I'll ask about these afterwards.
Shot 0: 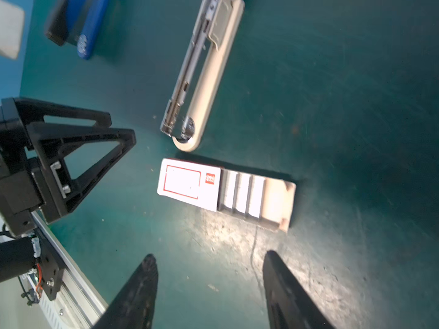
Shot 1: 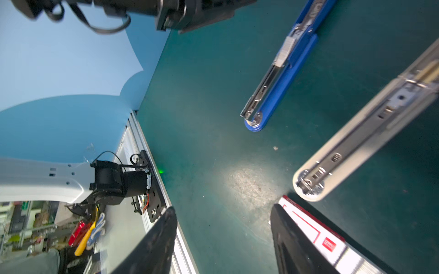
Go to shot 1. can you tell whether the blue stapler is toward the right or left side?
right

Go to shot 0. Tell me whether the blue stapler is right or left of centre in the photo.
left

